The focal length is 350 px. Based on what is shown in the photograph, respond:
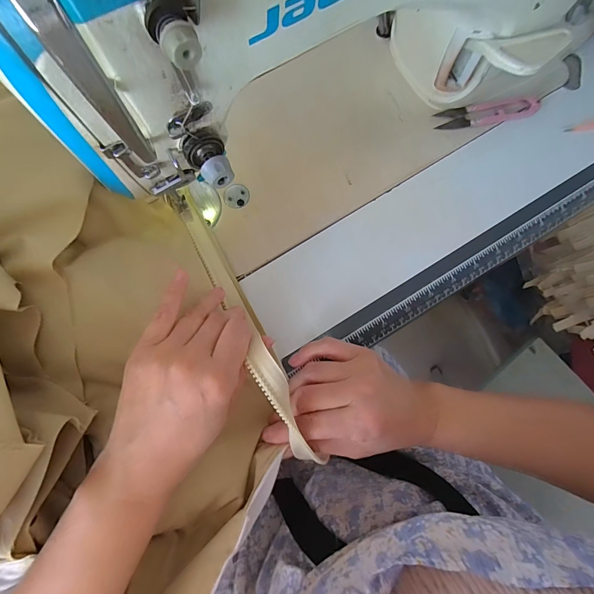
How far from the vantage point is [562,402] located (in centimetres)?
29.3

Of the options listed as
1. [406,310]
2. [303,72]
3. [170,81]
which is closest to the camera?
[170,81]

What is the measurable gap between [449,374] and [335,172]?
0.798m

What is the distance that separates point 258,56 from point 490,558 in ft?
0.989

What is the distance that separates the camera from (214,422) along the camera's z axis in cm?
21.5

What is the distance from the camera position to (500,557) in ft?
0.648

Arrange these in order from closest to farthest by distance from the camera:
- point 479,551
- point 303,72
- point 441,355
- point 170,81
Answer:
point 170,81 < point 479,551 < point 303,72 < point 441,355

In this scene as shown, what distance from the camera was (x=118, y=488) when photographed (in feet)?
0.646

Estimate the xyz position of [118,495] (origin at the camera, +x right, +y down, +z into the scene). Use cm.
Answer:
(-9.9, 11.1, 19.5)

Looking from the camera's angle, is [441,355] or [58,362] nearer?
[58,362]

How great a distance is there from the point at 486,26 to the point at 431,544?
1.147 feet

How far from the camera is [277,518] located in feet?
1.385

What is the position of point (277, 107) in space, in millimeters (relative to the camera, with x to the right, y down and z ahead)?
(-20, -193, 357)

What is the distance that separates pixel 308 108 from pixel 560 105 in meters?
0.249

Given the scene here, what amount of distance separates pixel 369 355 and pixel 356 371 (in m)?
0.020

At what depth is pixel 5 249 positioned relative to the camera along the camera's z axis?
237 mm

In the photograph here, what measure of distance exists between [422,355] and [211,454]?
829 mm

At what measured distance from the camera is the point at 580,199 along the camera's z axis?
1.107 feet

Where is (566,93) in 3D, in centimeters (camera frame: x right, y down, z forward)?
(26.9, -20.3, 35.0)

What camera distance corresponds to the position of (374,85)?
362mm

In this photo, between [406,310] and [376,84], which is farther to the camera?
[376,84]

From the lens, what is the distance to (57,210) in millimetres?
254

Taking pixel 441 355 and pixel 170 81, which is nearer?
pixel 170 81
